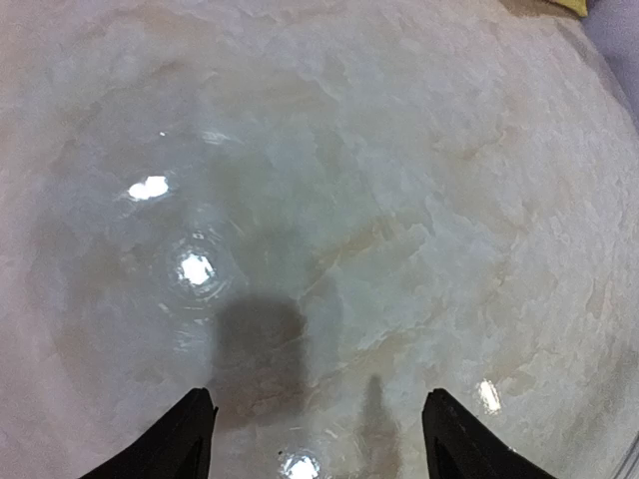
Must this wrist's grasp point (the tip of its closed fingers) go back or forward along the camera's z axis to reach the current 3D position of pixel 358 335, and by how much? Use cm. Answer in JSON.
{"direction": "forward", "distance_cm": 5.8}

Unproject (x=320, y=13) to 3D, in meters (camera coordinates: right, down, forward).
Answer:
(0.003, -0.140, 0.185)

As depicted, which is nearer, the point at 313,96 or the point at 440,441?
the point at 440,441

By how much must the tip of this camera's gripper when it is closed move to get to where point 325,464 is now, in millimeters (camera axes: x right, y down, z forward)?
(4, 54, 41)

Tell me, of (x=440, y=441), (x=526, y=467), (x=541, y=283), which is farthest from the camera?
(x=541, y=283)

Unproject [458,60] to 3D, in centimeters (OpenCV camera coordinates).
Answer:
(10.2, -12.6, 20.9)

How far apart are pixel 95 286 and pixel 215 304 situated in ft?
0.179

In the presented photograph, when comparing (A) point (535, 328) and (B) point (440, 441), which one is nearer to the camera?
(B) point (440, 441)

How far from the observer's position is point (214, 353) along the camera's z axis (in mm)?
132

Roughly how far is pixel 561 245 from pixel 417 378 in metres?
0.149

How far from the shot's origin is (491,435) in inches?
2.51

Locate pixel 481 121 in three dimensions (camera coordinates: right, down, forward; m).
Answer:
(0.110, -0.076, 0.201)

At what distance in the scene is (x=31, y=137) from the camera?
12.5cm

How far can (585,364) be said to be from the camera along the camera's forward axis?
190 mm

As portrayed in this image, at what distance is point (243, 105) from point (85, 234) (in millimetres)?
97

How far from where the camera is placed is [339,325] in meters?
0.149

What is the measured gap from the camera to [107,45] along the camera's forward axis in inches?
5.69

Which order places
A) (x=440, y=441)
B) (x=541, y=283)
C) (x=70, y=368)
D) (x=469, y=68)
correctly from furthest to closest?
(x=469, y=68)
(x=541, y=283)
(x=70, y=368)
(x=440, y=441)

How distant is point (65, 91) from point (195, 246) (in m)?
0.114

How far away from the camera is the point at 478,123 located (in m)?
0.200

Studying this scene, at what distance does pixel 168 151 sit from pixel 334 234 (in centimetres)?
8.7

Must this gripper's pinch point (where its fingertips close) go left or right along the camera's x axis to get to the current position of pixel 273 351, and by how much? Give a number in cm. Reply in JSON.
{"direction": "left", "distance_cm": 1.9}

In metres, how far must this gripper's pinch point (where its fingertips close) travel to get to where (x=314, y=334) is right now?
0.053

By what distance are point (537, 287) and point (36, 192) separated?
28.8 centimetres

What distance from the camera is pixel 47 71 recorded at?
13.3cm

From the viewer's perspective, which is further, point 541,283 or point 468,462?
point 541,283

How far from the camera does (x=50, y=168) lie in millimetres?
126
